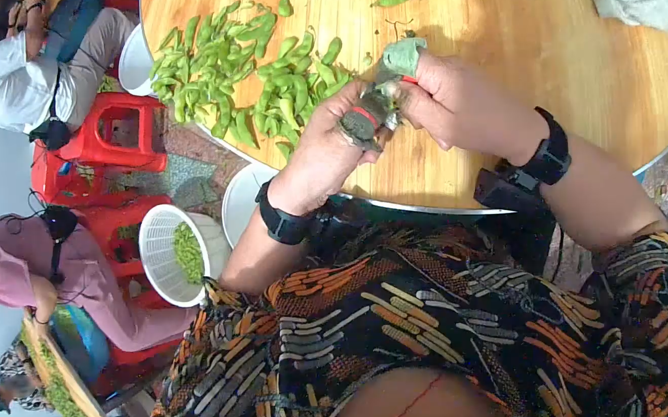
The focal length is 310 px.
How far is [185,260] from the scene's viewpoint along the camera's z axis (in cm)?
127.0

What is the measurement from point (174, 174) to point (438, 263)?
4.570 feet

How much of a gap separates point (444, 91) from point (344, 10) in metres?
0.194

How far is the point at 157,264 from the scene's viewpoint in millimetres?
1179

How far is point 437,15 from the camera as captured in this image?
280 mm

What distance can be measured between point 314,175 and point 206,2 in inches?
13.61

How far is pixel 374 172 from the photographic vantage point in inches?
12.66

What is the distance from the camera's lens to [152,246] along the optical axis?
1177 millimetres

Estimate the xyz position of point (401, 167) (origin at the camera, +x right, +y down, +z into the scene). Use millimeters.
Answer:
(69, -42, 313)

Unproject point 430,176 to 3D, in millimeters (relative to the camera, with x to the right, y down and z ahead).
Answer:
(99, -32, 306)

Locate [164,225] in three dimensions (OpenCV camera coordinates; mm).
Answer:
(-730, 87, 1196)

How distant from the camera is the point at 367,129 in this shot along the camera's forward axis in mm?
232

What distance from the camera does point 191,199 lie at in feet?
4.323

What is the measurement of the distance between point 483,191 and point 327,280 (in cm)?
15.6

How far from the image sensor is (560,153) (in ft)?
0.643

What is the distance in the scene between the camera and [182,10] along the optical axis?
0.376 meters
